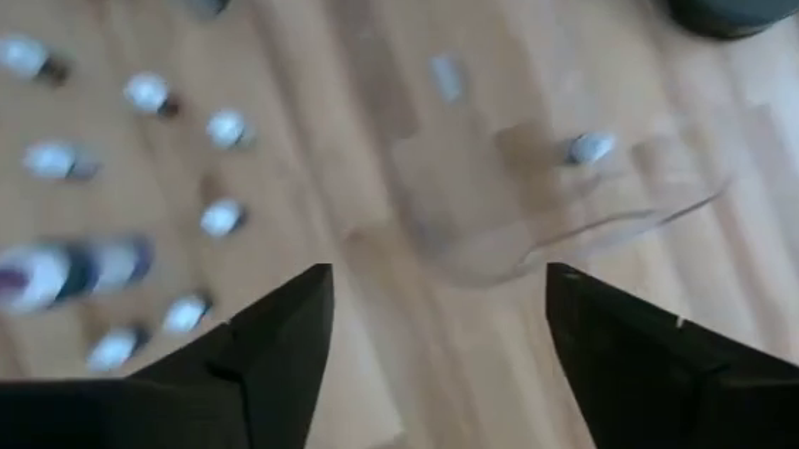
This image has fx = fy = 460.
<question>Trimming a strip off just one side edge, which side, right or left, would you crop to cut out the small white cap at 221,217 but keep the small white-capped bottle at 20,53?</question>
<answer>Right</answer>
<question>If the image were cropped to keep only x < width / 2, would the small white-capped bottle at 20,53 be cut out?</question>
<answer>No</answer>
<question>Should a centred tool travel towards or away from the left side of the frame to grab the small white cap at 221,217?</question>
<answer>Towards</answer>
